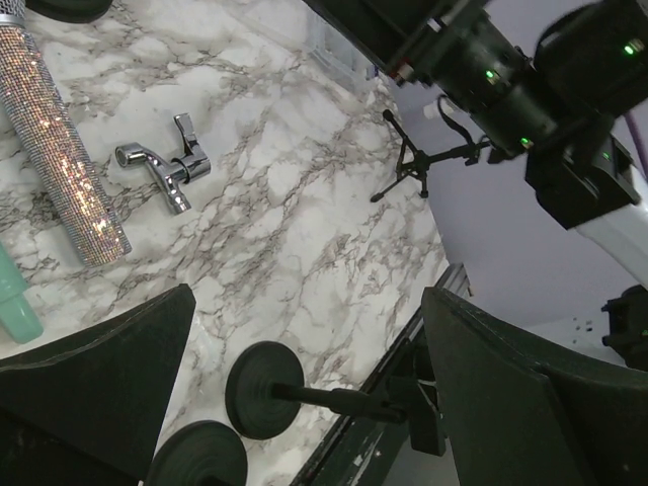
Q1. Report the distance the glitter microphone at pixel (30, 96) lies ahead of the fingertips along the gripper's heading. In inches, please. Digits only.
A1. 7.6

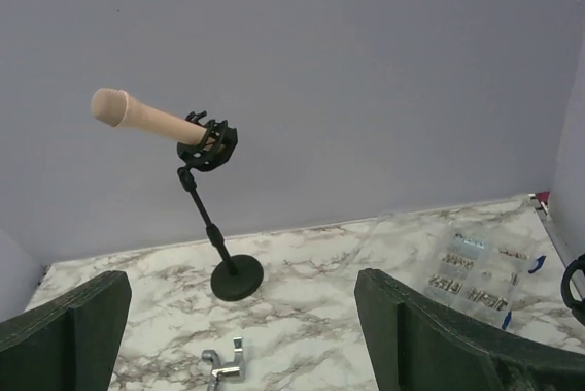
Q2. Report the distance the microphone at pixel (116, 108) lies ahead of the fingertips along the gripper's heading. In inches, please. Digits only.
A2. 14.0

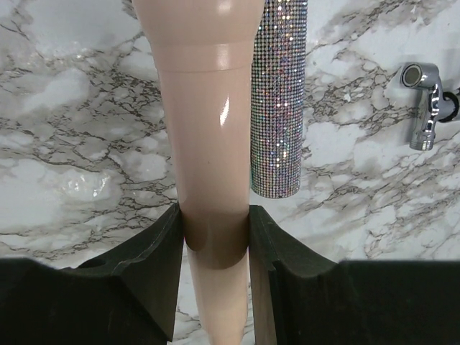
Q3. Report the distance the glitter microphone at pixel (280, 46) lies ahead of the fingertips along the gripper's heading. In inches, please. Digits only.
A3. 3.4

